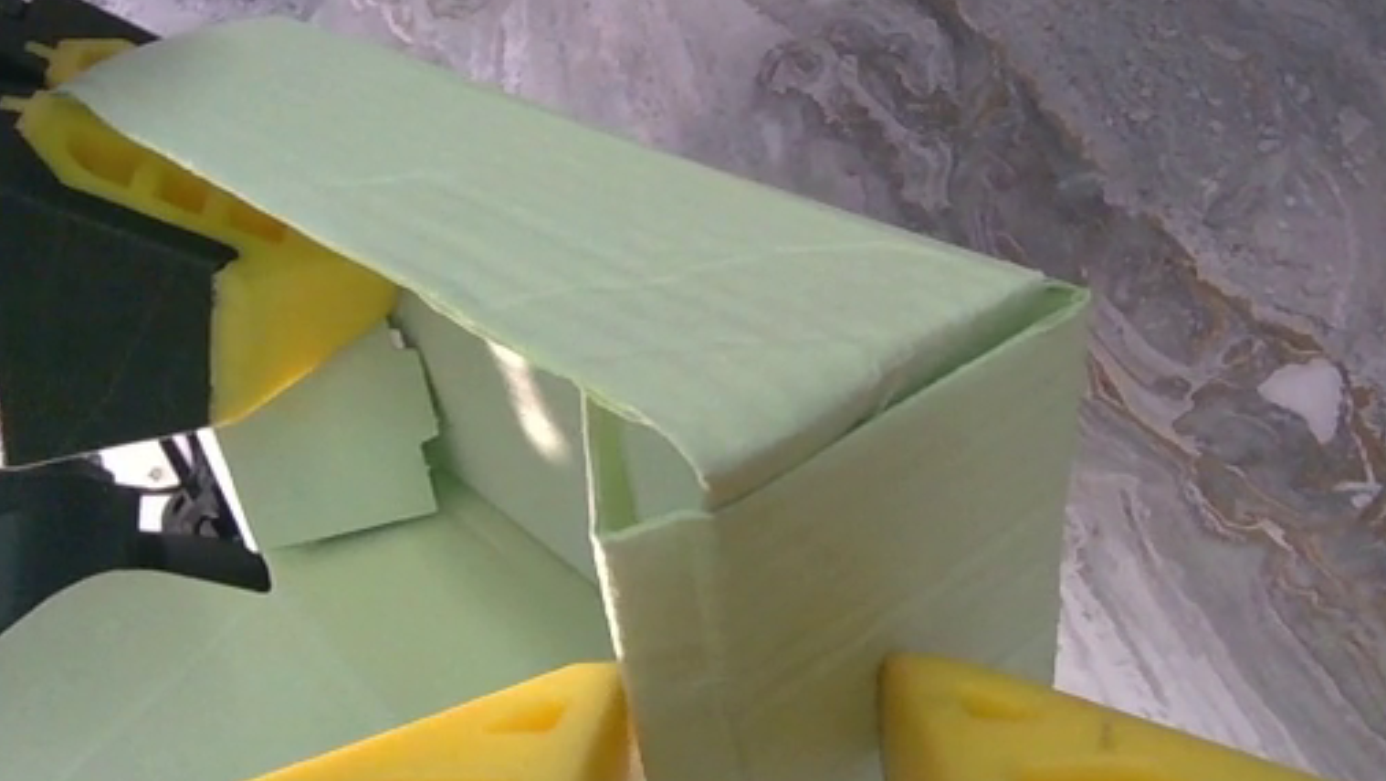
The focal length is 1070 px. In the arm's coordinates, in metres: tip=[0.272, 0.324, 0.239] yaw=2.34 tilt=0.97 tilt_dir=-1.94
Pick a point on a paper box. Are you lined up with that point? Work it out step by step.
Paper box: at (743, 431)
Going straight down, the gripper lands at: (763, 707)
Offset right in the picture ≈ 0.014 m
Offset up in the picture ≈ 0.017 m
Picture right, in the arm's axes = (cos(yaw), sin(yaw)) = (cos(2.34), sin(2.34)) = (-0.696, 0.718)
Picture up, in the arm's axes = (-sin(yaw), cos(yaw)) = (-0.718, -0.696)
Move = offset right × picture right + offset up × picture up = 0.014 × (-0.696, 0.718) + 0.017 × (-0.718, -0.696) = (-0.022, -0.002) m
Target = tip + move = (0.272, 0.324) + (-0.022, -0.002) = (0.250, 0.322) m
Distance to move = √((-0.022)² + (-0.002)²) = 0.022 m
Lined up (within 0.02 m)? 0.022 ≥ 0.02, so no
